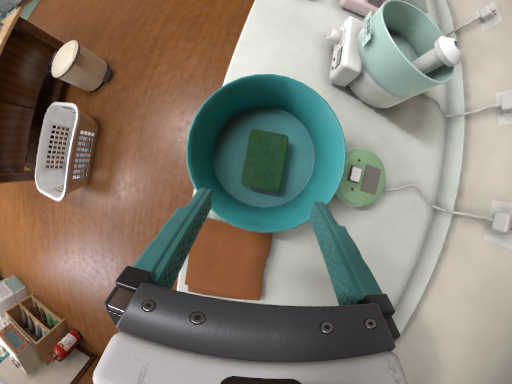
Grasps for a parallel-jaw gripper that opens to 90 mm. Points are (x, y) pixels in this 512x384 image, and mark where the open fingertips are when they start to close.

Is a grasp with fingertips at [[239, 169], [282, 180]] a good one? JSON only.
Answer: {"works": true}

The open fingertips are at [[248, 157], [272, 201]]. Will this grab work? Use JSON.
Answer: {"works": false, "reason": "finger_hits_object"}

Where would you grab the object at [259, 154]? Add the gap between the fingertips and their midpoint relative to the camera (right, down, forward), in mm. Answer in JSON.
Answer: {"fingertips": [[237, 159], [288, 170]], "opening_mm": 90, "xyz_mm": [12, -47, 364]}

